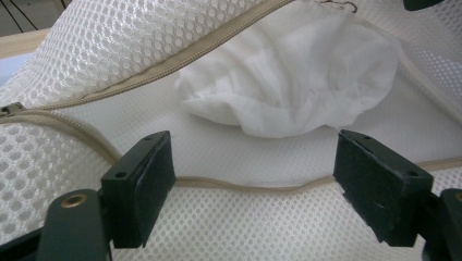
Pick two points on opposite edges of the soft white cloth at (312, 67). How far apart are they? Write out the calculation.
Actual size ≈ 13.7 cm
Edge pixels: (223, 123), (375, 28)
Size in the image = √((375 − 223)² + (123 − 28)²) = 179 px
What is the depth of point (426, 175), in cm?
6.5
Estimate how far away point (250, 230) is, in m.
0.140
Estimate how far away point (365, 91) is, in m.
0.178
